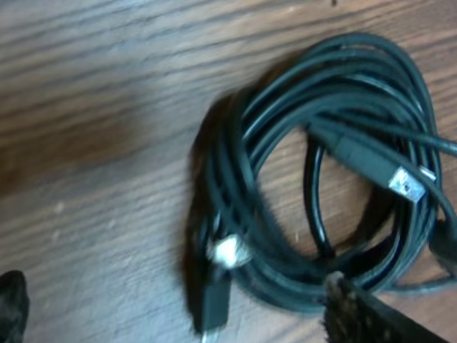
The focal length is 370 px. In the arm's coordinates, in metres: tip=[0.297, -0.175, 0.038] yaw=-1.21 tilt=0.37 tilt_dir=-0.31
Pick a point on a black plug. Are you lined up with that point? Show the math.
Black plug: pixel (453, 243)
Spot straight below the gripper: (151, 232)
Offset right in the image ≈ 0.123 m
Offset up in the image ≈ -0.007 m
Image right, in the arm's axes = (cos(yaw), sin(yaw)) = (cos(-1.21), sin(-1.21)) = (0.353, -0.936)
Image up, in the arm's axes = (-sin(yaw), cos(yaw)) = (0.936, 0.353)
Move = offset right × image right + offset up × image up = 0.123 × (0.353, -0.936) + (-0.007) × (0.936, 0.353) = (0.037, -0.118) m
Target = tip + move = (0.297, -0.175) + (0.037, -0.118) = (0.334, -0.293) m
Distance to move = √(0.037² + (-0.118)²) = 0.124 m
Lined up (within 0.02 m)? 0.124 ≥ 0.02, so no
